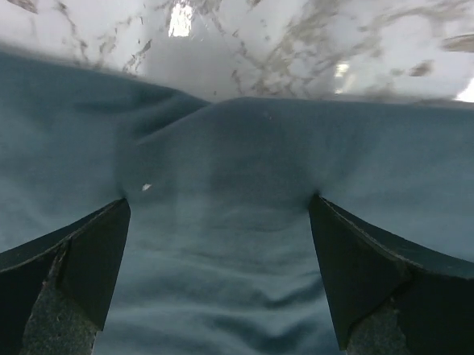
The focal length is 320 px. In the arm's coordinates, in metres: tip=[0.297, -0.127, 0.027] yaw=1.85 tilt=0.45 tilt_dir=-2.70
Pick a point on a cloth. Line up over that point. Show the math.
Cloth: pixel (219, 282)
Where the gripper would land: (218, 200)
Gap right in the image ≈ 0.000 m
Gap up in the image ≈ -0.058 m
Image right, in the arm's axes = (cos(yaw), sin(yaw)) = (cos(1.85), sin(1.85)) = (-0.276, 0.961)
Image up, in the arm's axes = (-sin(yaw), cos(yaw)) = (-0.961, -0.276)
Move = gap right · image right + gap up · image up = 0.000 · (-0.276, 0.961) + (-0.058) · (-0.961, -0.276) = (0.056, 0.016) m
Goal = tip + move = (0.297, -0.127) + (0.056, 0.016) = (0.353, -0.111) m
Distance to move = √(0.056² + 0.016²) = 0.058 m
Lined up to begin with (within 0.02 m)? 0.058 ≥ 0.02, so no
